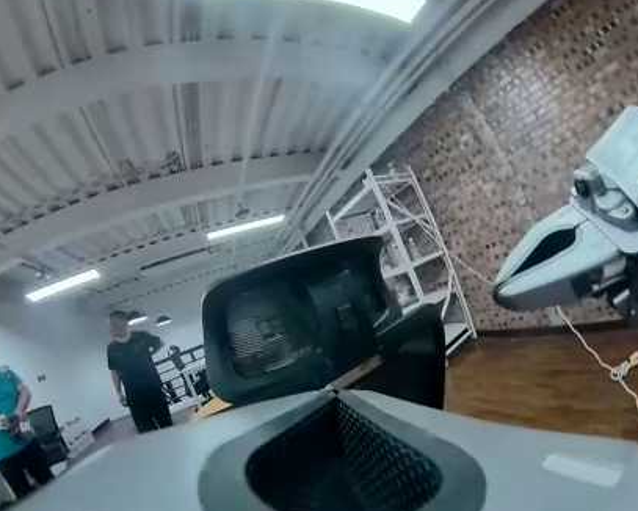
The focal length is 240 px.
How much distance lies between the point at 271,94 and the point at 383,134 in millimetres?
1368

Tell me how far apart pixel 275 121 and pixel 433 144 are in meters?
1.73

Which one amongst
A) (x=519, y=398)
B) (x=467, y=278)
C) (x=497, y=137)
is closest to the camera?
(x=519, y=398)

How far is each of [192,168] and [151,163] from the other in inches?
20.19

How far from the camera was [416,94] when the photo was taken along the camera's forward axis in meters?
2.14

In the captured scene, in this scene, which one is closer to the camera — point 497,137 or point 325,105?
point 497,137

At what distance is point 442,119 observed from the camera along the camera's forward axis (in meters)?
1.99

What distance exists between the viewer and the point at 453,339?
6.919 ft

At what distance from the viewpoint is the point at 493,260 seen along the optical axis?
1920mm

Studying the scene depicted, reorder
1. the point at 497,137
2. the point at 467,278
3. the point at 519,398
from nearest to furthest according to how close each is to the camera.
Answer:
the point at 519,398, the point at 497,137, the point at 467,278

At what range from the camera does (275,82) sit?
198.4 centimetres

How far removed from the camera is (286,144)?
3.04 meters

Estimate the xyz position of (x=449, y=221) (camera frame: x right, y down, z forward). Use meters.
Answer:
(1.349, -0.373, 2.265)

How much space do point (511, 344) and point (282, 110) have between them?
10.925 ft

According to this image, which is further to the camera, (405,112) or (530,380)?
(405,112)

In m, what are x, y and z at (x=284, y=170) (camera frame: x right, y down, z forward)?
(-0.480, -1.183, 3.207)

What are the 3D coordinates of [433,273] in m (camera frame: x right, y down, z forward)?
(1.338, 0.197, 2.579)

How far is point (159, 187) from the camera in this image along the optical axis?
2.53 meters

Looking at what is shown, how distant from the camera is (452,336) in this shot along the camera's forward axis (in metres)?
2.17

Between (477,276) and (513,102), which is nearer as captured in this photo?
(513,102)

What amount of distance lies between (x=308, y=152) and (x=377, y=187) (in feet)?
5.49

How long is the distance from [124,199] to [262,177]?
5.578 feet

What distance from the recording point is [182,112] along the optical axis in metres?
1.89
